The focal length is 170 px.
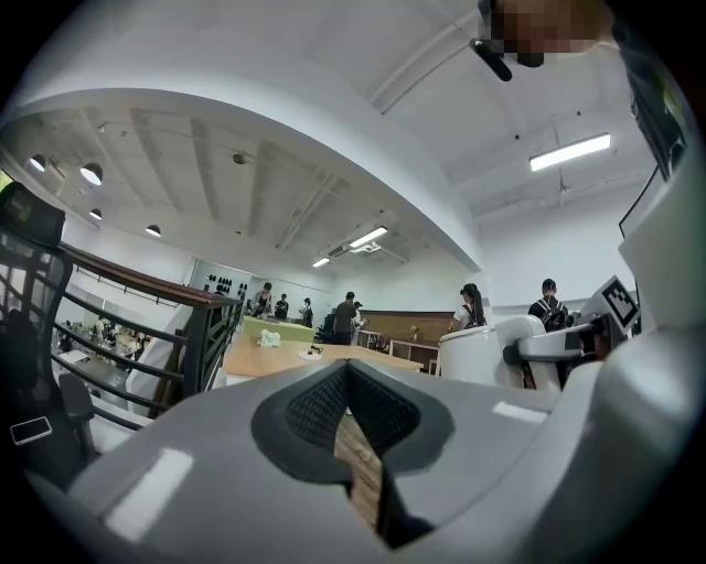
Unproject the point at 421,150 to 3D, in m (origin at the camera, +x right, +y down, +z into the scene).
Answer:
(1.056, -1.939, 2.000)

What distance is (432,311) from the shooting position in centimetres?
378.5

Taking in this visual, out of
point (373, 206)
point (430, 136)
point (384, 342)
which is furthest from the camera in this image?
point (384, 342)

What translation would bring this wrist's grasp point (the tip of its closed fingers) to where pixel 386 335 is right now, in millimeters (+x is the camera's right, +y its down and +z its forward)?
(1038, 1588, 4587)

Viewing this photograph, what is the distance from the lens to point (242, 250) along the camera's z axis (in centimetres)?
579.0

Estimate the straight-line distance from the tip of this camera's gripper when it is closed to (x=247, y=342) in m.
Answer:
1.25

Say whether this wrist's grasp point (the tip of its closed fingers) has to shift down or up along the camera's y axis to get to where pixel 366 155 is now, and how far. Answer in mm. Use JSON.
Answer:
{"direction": "up", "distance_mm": 1161}

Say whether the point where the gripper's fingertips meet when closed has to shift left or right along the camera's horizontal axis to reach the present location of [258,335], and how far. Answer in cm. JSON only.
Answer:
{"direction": "left", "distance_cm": 149.6}

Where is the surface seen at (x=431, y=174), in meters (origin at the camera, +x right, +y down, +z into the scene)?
(1.157, -1.515, 2.015)

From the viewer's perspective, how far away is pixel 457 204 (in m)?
2.44

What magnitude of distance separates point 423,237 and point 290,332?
3.75 m

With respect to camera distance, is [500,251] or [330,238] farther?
[330,238]

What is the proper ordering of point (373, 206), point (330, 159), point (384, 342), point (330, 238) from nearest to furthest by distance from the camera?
point (330, 159), point (373, 206), point (384, 342), point (330, 238)

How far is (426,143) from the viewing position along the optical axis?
1.99m

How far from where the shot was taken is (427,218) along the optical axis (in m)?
1.71

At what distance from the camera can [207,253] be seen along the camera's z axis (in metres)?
5.22

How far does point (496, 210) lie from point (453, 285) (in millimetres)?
1850

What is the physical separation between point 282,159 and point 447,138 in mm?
2916

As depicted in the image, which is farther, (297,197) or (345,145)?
(297,197)

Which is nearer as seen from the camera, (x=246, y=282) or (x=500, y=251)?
(x=500, y=251)

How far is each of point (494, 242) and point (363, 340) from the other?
172.53 inches

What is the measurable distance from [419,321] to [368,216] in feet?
9.79

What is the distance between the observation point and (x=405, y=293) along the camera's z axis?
4.59 meters

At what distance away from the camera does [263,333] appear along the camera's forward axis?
1.04 metres

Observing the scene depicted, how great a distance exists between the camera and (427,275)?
4.13 metres

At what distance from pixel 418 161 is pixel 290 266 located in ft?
18.96

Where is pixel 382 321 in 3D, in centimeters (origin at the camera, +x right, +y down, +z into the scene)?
(97.1, 129.2, 505.3)
